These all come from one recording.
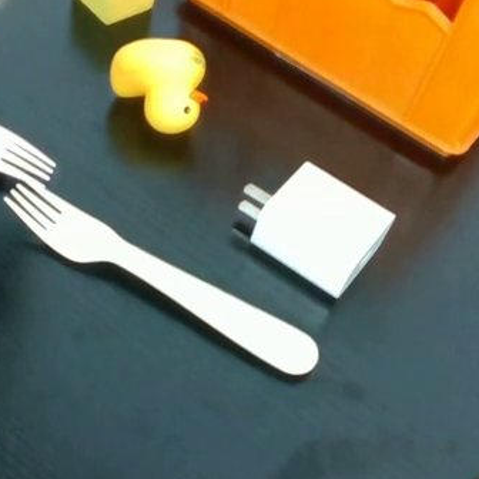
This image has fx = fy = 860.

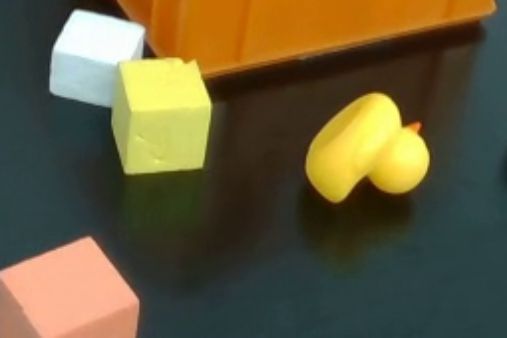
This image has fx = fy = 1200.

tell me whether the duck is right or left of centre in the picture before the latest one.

Left

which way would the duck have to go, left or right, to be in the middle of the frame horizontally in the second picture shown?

Left

